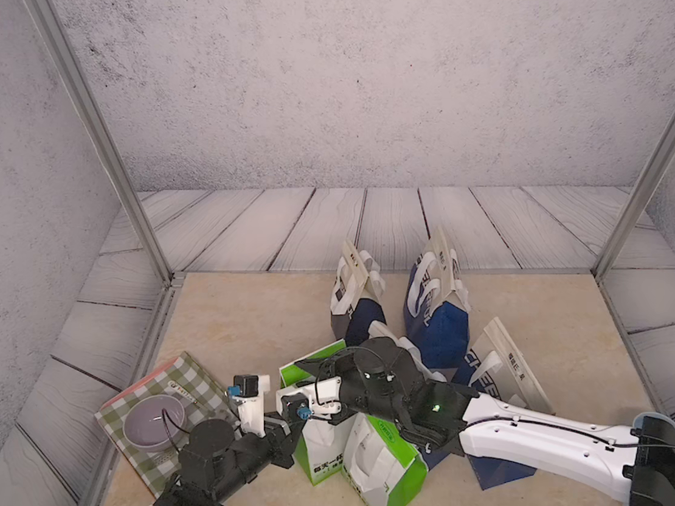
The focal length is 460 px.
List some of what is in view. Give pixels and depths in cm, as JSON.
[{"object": "blue bag standing rear", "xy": [438, 306], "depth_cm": 93.8}, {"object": "red board under cloth", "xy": [180, 356], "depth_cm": 105.3}, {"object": "green checkered cloth mat", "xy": [179, 378], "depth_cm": 102.3}]
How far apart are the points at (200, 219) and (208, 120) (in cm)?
27.1
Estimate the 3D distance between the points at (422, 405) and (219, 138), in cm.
73.9
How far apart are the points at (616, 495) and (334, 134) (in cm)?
82.6
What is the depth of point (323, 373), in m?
0.653
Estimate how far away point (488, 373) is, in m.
0.809
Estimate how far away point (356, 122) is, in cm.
96.3
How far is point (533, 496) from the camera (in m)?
0.862
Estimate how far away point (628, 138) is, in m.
0.984
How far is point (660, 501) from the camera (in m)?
0.412
